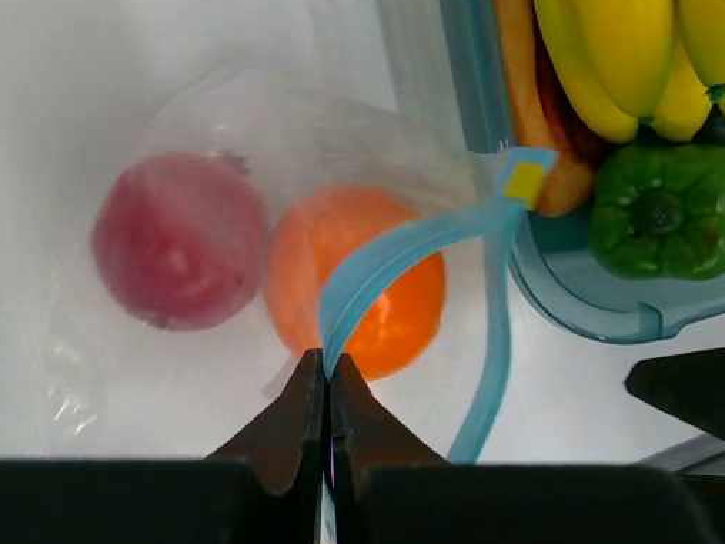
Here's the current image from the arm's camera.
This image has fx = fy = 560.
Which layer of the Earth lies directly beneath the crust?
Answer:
The mantle
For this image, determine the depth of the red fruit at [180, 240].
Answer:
0.232 meters
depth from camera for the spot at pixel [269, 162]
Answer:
0.305 meters
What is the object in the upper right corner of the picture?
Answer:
It is a bunch of yellow bananas.
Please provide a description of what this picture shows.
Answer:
A dark gripper holds the blue edge of a clear plastic bag containing a reddish round fruit and an orange one, beside a blue-green container of bananas, a green bell pepper and other produce on a white surface.
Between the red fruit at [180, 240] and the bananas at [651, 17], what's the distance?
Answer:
0.208 meters
